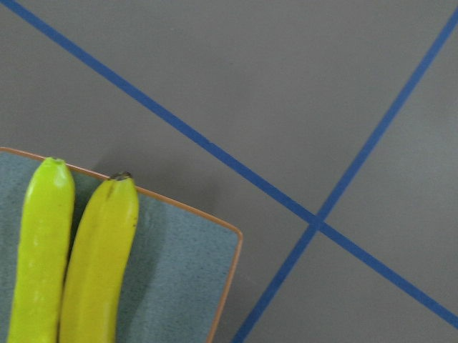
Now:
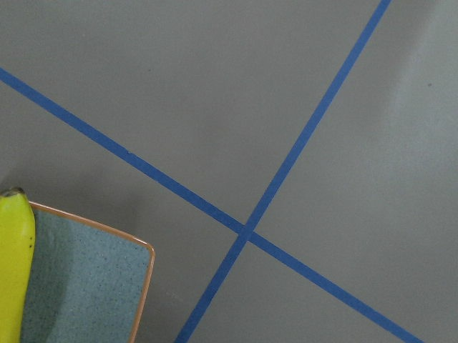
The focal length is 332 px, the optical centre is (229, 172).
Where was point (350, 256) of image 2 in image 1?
[418, 252]
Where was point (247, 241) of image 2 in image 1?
[318, 231]
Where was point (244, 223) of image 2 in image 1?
[315, 213]
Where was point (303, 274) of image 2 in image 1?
[370, 266]
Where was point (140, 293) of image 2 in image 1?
[226, 273]
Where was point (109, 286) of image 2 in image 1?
[197, 265]
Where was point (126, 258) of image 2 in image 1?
[214, 241]
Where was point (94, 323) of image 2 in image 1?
[183, 297]
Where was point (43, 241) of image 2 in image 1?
[140, 221]
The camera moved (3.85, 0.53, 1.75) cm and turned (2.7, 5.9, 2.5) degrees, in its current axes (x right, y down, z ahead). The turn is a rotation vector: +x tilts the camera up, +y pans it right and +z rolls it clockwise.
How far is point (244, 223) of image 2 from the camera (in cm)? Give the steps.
Same point in image 1: (315, 213)
Lens distortion: small
Corrected for the turn = (315, 213) rotated by (-2.7, -5.9, -2.5) degrees = (282, 225)
Parallax in x = 282 − 244 = 38 px
Pixels from centre = 282 − 229 = 53 px
Depth = (focal length × move right − pixels from centre × move ahead) / parallax = (332 × 3.85 − 53 × 1.75) / 38 = (1278.2 − 92.75) / 38 = 1185.45 / 38 = 31.2 cm
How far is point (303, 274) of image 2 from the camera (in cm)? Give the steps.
Same point in image 1: (370, 266)
Lens distortion: small
Corrected for the turn = (370, 266) rotated by (-2.7, -5.9, -2.5) degrees = (337, 274)
Parallax in x = 337 − 303 = 34 px
Pixels from centre = 337 − 229 = 108 px
Depth = (focal length × move right − pixels from centre × move ahead) / parallax = (332 × 3.85 − 108 × 1.75) / 34 = (1278.2 − 189) / 34 = 1089.2 / 34 = 32.0 cm
